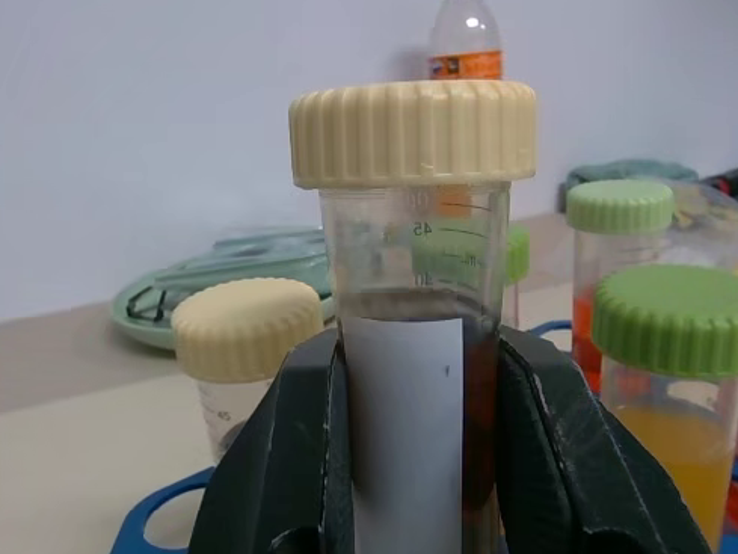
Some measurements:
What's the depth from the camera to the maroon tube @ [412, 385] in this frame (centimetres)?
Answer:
I'd say 7.9 cm.
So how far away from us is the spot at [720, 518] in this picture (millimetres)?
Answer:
136 mm from the camera.
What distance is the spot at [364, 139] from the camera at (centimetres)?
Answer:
7.3 cm or so.
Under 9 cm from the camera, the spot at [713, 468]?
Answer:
No.
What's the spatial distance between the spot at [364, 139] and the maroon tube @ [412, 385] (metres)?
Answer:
0.032 m or so.
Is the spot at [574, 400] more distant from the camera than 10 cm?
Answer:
No.
